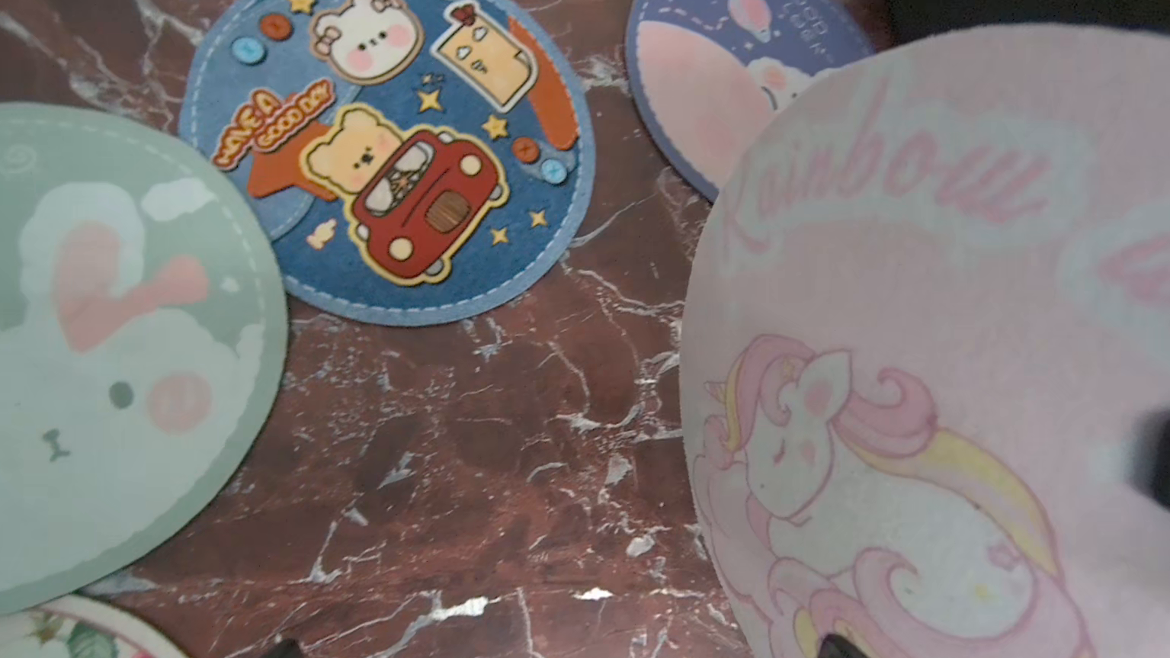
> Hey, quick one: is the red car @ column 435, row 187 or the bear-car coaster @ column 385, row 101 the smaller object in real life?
red car
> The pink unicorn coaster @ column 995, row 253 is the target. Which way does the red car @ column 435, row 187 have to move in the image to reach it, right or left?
right
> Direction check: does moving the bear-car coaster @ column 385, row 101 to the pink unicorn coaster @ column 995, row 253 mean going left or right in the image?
right
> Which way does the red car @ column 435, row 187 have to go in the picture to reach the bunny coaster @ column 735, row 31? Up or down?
up
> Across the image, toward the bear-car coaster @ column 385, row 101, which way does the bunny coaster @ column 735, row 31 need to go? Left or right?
left
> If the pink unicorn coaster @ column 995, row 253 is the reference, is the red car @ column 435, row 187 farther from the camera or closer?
farther
